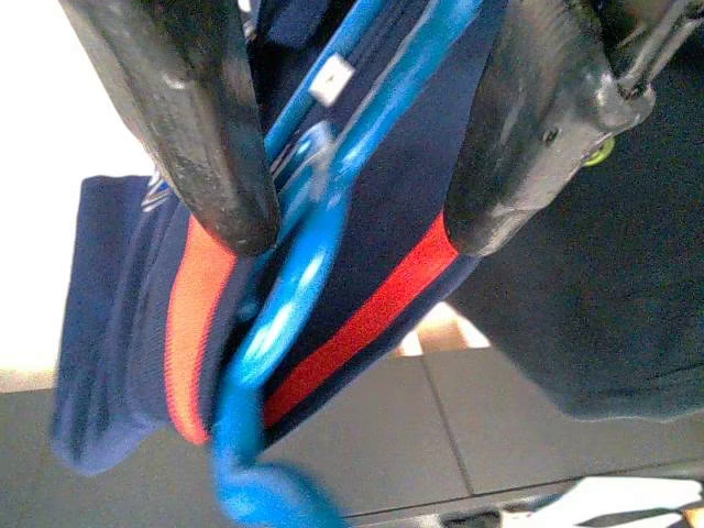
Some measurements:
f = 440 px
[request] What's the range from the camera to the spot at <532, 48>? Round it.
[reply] approximately 0.06 metres
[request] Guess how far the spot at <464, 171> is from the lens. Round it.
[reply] approximately 0.09 metres
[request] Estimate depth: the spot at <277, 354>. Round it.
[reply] approximately 0.09 metres
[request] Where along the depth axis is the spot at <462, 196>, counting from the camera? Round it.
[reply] approximately 0.09 metres
